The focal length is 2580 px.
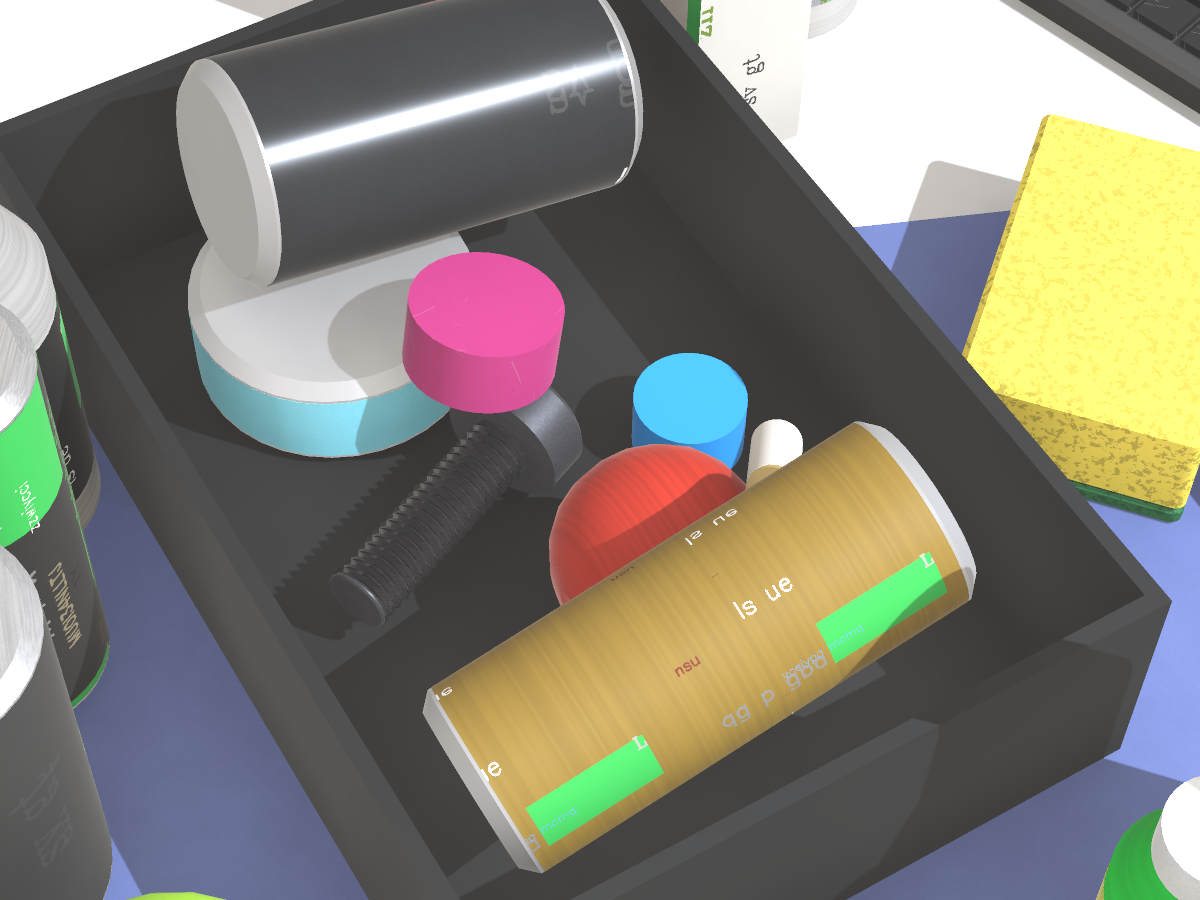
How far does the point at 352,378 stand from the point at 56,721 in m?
0.16

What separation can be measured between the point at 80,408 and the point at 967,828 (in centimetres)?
27.2

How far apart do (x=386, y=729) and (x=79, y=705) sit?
0.283 ft

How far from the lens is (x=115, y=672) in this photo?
72.3cm

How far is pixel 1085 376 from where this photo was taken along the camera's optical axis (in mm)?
739

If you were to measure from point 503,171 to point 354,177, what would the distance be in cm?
4.7

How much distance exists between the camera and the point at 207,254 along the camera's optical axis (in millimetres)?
764

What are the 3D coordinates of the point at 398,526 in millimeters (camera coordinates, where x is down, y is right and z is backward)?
(21, -56, -717)

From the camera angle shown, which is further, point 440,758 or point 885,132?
point 885,132

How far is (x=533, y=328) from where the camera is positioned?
71.8 cm

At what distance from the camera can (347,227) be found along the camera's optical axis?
0.72 metres

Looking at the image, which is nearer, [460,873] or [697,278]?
[460,873]

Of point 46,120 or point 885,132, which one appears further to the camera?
point 885,132

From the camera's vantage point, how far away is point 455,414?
749mm

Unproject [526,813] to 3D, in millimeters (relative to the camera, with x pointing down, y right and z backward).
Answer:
(86, -17, -612)

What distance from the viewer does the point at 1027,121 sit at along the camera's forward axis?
85.3cm

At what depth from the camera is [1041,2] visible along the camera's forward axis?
875 millimetres
